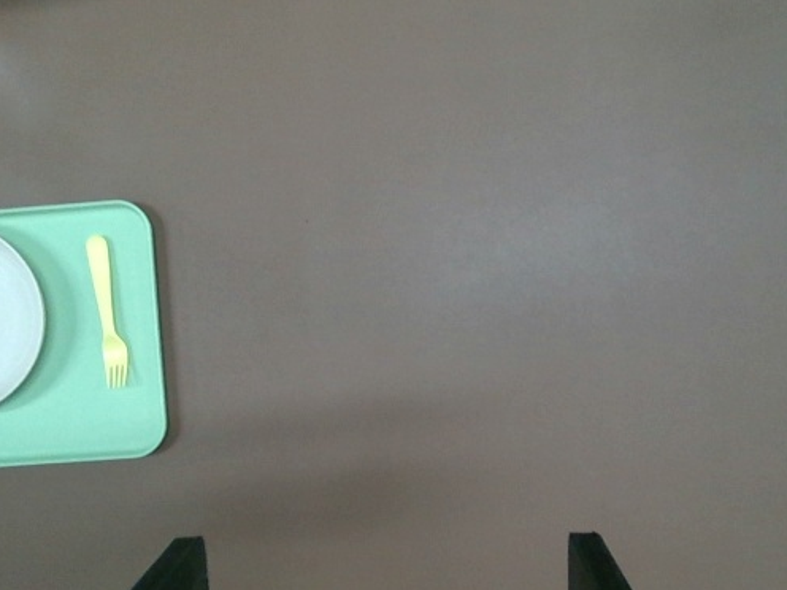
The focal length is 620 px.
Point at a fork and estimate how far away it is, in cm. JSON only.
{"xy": [113, 348], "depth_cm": 63.2}
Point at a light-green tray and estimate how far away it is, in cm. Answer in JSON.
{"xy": [64, 416], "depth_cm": 63.6}
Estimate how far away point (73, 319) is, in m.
0.63
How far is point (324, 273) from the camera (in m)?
0.63
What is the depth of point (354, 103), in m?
0.63
